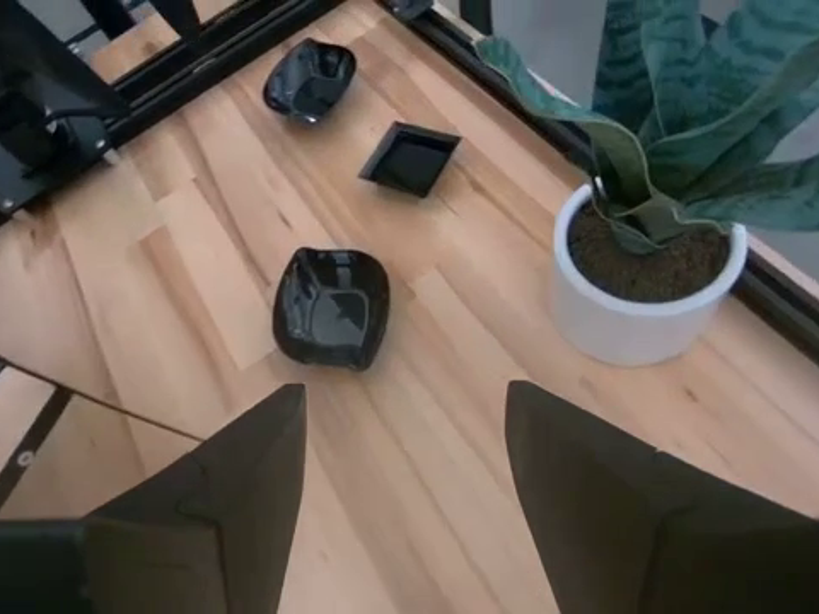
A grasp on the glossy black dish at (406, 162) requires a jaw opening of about 2.3 inches.
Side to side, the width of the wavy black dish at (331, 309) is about 3.1 inches.
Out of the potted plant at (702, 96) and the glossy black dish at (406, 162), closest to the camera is the potted plant.
